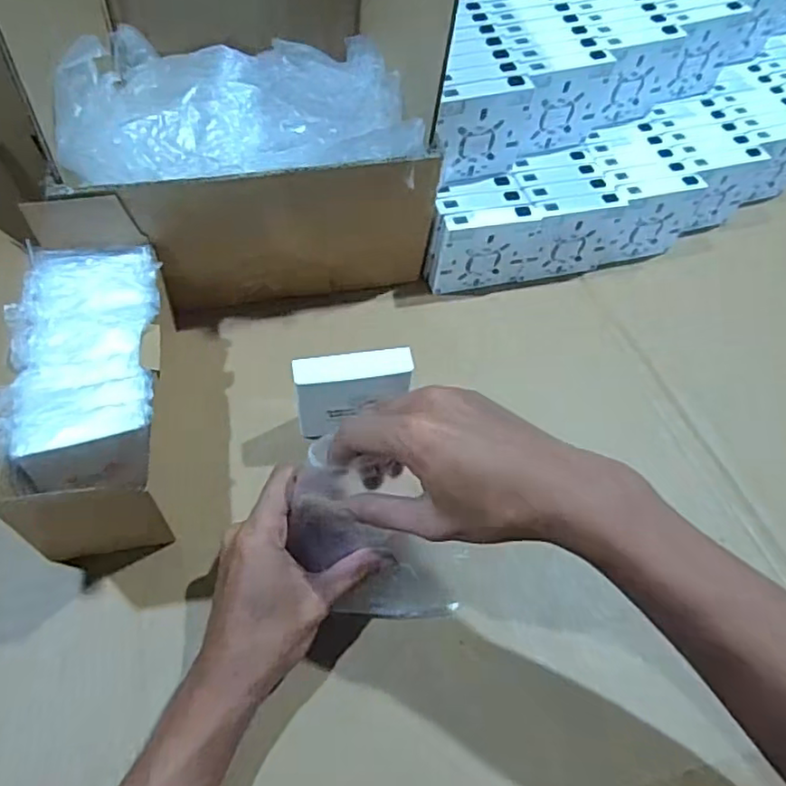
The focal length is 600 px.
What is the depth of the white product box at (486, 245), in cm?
56.1
